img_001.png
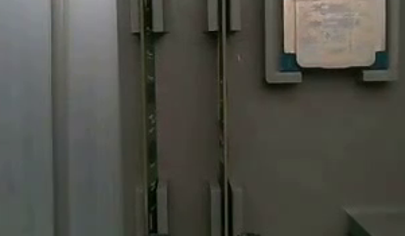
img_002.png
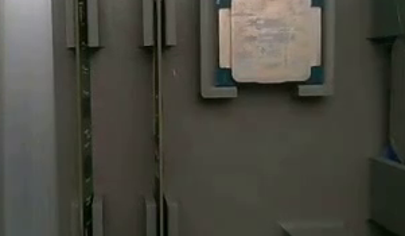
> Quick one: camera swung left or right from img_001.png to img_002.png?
right
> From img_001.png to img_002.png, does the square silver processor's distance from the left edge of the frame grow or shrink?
shrink
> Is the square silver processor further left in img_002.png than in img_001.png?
yes
